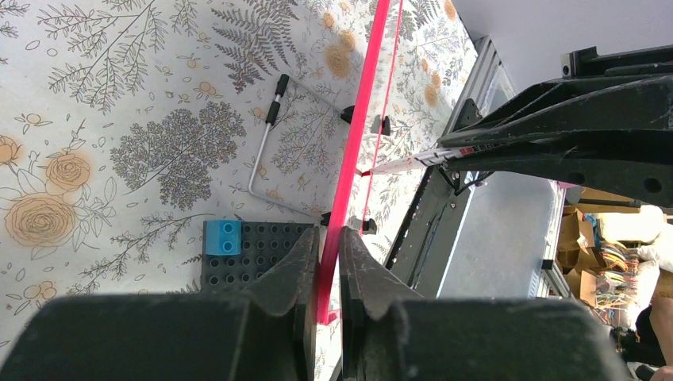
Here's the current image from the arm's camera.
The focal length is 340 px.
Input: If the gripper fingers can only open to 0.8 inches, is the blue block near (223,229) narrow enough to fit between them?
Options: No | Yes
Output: No
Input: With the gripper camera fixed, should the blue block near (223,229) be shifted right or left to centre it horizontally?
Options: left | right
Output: right
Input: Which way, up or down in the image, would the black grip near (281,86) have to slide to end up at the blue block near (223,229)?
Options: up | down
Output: down
